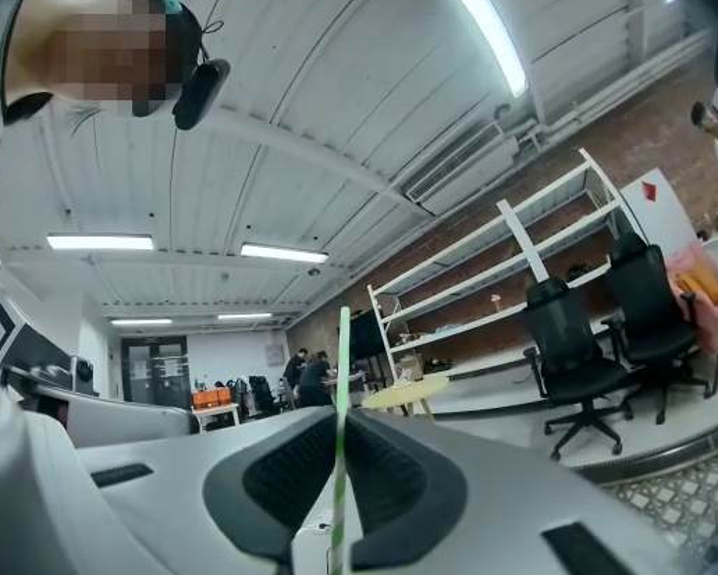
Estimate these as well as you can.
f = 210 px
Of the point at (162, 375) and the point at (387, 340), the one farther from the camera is the point at (162, 375).
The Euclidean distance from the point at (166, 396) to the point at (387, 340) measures 490cm.
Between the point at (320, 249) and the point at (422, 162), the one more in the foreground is the point at (422, 162).
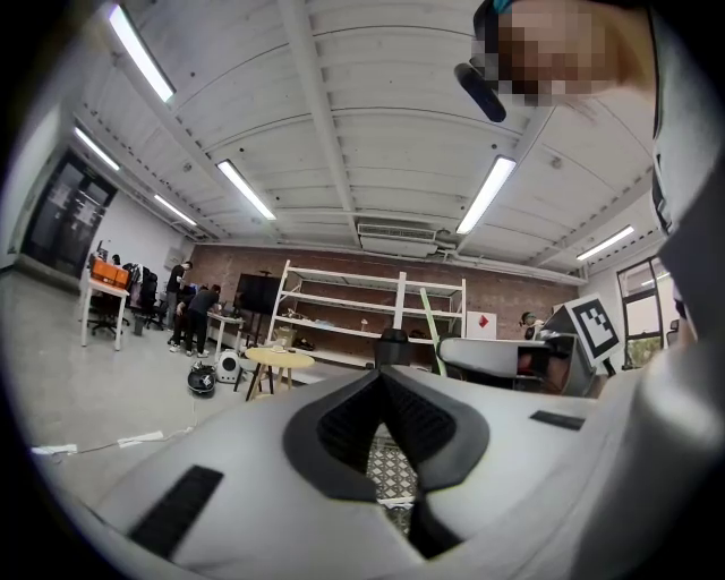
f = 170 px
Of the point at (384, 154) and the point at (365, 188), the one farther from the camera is the point at (365, 188).
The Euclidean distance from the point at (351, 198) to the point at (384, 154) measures 82cm.
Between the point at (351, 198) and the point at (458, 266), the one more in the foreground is the point at (351, 198).
